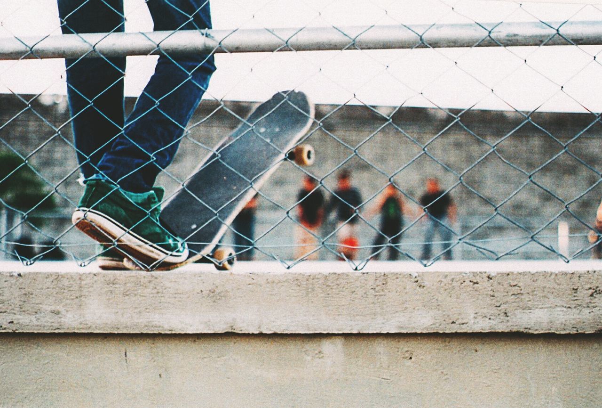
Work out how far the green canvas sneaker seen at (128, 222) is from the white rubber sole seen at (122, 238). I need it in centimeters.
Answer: around 4.6 centimeters
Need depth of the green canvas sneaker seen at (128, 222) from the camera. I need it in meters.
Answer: around 1.736 meters
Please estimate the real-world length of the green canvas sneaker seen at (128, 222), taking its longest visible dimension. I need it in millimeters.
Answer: around 278 millimeters
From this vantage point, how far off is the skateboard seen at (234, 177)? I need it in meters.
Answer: around 1.928 meters
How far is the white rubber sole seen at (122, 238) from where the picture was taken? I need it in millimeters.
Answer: around 1707 millimeters
